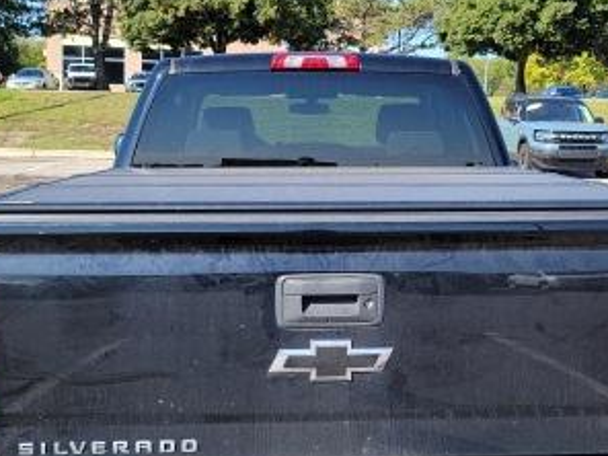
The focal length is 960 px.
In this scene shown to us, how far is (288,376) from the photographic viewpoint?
96.0 inches

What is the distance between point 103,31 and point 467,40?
26641 mm

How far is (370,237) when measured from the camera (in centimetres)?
242

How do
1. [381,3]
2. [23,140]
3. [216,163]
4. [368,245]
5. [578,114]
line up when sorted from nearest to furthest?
[368,245] < [216,163] < [578,114] < [23,140] < [381,3]

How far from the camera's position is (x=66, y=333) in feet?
7.97

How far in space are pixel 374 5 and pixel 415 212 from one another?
63.2 meters

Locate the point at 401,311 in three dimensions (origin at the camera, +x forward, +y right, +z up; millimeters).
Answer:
(2427, 249, -212)

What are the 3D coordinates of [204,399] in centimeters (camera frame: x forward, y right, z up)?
(246, -25, -44)

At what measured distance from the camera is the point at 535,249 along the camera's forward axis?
2.45 m

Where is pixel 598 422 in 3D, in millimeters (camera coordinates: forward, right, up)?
(2503, 785, -517)

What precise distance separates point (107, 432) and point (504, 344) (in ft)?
3.41

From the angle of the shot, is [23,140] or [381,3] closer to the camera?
[23,140]

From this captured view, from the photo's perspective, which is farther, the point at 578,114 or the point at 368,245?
the point at 578,114

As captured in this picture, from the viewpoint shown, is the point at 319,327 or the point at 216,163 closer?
the point at 319,327

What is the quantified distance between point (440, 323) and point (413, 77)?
2223mm

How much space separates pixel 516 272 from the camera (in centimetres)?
244

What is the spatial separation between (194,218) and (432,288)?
0.63 metres

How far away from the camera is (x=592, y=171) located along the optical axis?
20.8 m

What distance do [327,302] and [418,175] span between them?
115 centimetres

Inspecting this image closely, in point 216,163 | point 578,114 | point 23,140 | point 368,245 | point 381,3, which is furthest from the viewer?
point 381,3

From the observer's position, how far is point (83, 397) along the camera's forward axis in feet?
8.07

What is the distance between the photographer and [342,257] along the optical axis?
243cm

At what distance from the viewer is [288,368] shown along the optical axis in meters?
2.43
